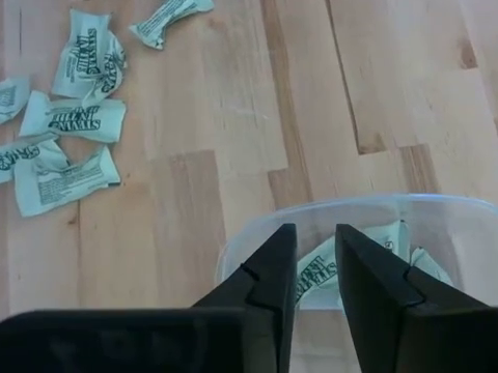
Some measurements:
If I slice the image with a vertical cut through the gripper, which piece, left or right, would not contain the green packet at (51, 185)?
A. right B. left
A
Panning which way, right or left, would bring the green packet at (51, 185) through the centre of the view before it exits?
A. right B. left
B
Of the two sideways gaps around the green-white packet at (58, 117), is the gap to the left border the larger one?
A. no B. yes
A
